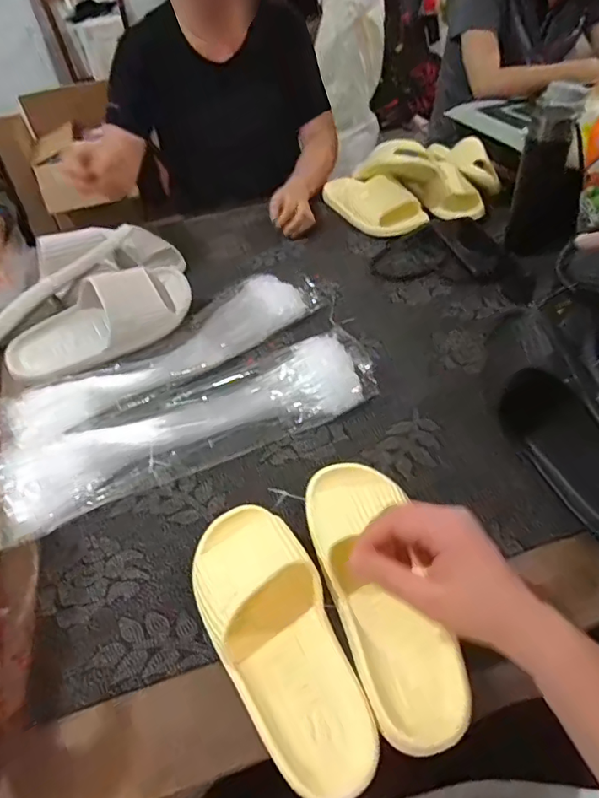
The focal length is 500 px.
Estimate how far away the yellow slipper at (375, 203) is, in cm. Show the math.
Opposite edges: (323, 190), (429, 220)
Actual size parallel to the image plane ≈ 21.5 cm
Size in pixels = sqrt((429 - 323)^2 + (220 - 190)^2) = 110 px
Depth = focal length * actual size / size in pixels = 500 * 21.5 / 110 = 97.7 cm
